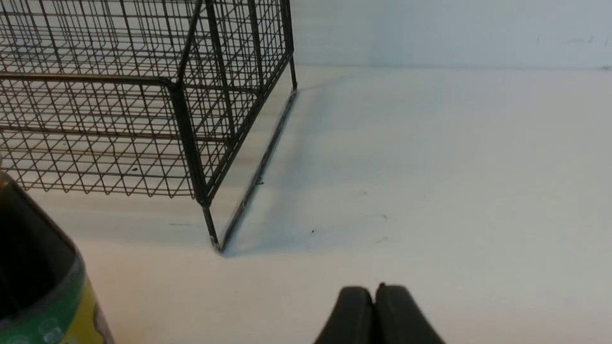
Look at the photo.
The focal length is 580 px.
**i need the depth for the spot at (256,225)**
0.412 meters

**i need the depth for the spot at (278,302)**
0.347 meters

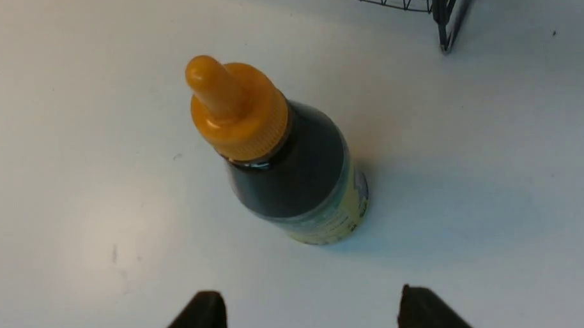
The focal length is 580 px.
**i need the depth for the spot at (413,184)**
0.352 meters

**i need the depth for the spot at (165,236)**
0.391 meters

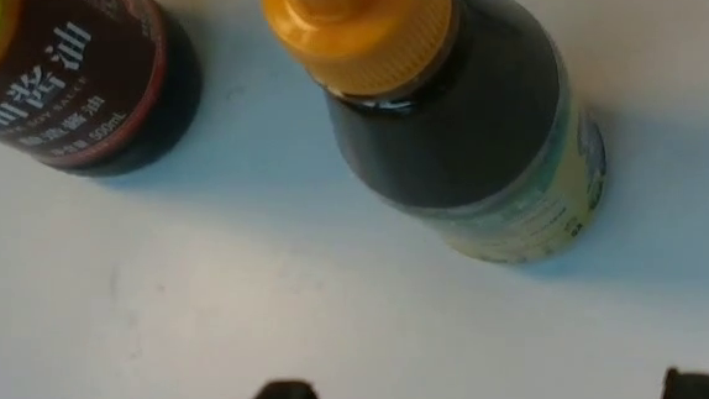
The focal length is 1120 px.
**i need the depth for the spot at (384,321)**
0.366 meters

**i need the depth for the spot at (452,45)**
0.222 meters

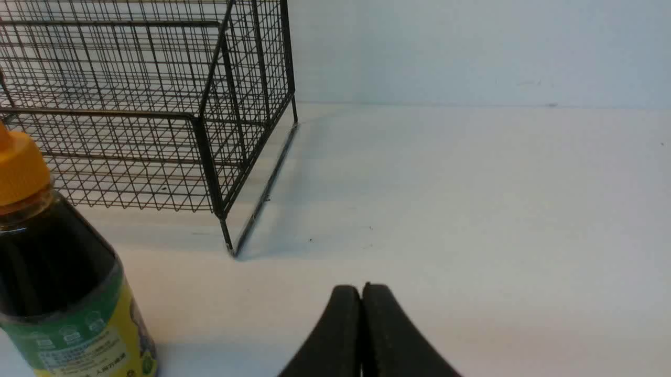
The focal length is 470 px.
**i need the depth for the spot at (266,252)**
0.388 meters

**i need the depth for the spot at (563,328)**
0.299 meters

